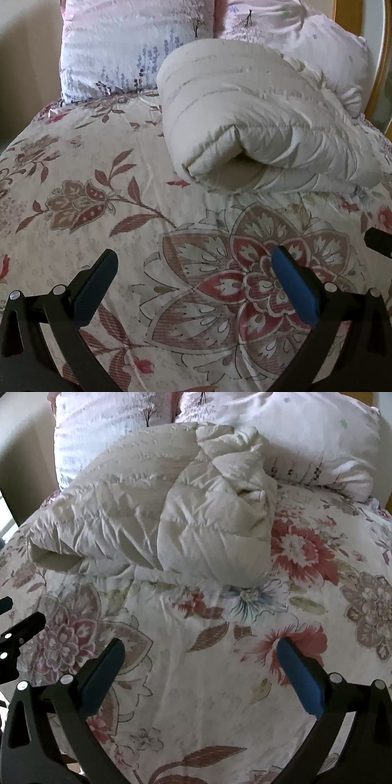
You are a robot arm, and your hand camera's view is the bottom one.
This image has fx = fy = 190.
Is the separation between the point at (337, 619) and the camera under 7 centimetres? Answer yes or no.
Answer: No.
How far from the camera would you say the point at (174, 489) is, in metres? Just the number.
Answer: 0.137
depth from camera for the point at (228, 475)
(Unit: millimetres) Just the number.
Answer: 151
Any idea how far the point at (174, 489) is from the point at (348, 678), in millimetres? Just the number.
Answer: 225
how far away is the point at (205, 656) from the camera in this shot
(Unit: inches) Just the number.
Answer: 5.5
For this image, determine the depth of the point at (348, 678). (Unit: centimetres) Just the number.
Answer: 10.8
